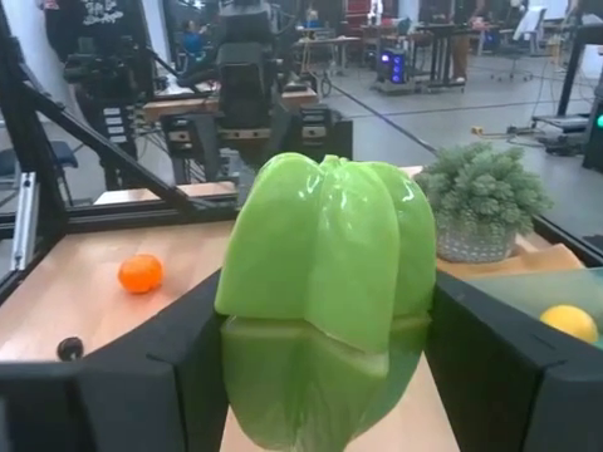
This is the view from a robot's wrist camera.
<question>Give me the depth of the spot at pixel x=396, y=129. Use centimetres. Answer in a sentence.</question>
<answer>In camera coordinates, the spot at pixel x=396, y=129 has a depth of 421.8 cm.</answer>
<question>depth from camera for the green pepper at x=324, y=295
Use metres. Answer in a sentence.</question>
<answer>The distance from the camera to the green pepper at x=324, y=295 is 0.079 m.</answer>
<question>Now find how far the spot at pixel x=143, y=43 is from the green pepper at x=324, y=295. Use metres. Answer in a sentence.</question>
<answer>The direct distance between the green pepper at x=324, y=295 and the spot at pixel x=143, y=43 works out to 2.176 m.</answer>
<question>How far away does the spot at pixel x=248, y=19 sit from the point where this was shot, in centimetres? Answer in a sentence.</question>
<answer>From the viewpoint of this photo, the spot at pixel x=248, y=19 is 42.5 cm away.</answer>
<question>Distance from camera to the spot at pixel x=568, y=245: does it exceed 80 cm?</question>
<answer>No.</answer>
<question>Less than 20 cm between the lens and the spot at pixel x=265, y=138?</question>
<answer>No.</answer>
